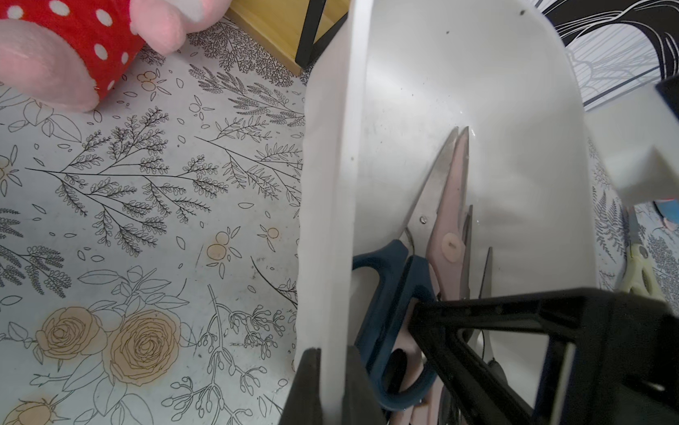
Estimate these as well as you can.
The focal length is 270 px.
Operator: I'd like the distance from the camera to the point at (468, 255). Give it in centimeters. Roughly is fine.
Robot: The depth is 16 centimeters.
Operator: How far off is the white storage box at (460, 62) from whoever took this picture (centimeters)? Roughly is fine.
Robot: About 15 centimeters from the camera.
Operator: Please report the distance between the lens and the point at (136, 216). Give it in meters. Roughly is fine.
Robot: Around 0.18 meters.
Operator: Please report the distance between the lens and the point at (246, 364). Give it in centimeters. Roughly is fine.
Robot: The point at (246, 364) sits about 18 centimeters away.
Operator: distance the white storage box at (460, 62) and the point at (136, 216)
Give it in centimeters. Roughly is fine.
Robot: My estimate is 22 centimeters.
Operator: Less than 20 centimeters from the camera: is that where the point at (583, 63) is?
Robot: No.
